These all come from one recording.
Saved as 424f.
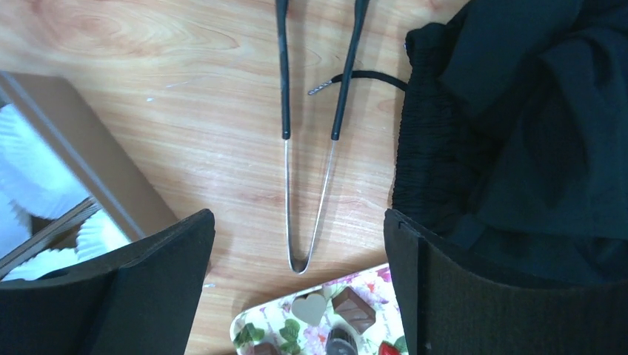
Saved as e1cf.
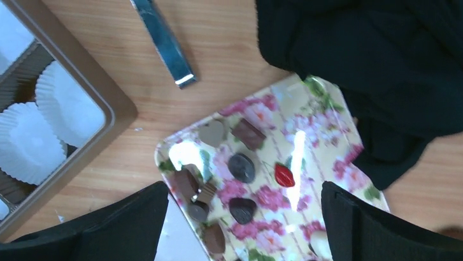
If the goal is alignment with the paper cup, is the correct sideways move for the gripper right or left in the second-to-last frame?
left

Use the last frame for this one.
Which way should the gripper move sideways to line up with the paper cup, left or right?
left

